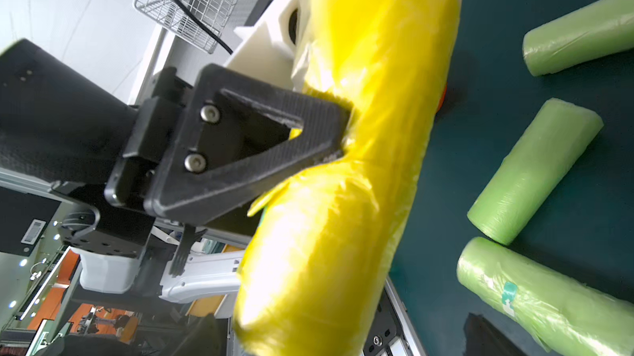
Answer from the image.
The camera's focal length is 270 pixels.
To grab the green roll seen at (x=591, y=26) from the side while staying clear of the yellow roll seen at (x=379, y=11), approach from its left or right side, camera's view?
Right
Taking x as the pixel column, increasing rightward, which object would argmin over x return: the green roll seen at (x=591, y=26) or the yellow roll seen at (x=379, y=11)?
The yellow roll
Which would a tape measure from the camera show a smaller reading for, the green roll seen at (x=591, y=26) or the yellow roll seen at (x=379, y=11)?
The yellow roll
